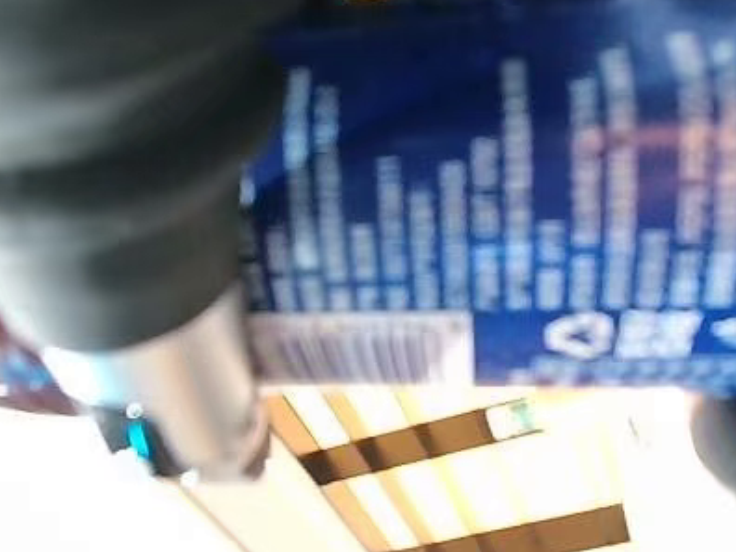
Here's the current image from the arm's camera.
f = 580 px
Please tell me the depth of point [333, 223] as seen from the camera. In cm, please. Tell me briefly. Close to 7.9 centimeters.
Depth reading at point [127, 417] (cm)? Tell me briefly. About 8.0 centimeters from the camera.
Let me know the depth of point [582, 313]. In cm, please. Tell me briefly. Looks like 8.4 centimeters.
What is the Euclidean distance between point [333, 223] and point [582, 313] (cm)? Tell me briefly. Estimated: 3.7 centimeters.
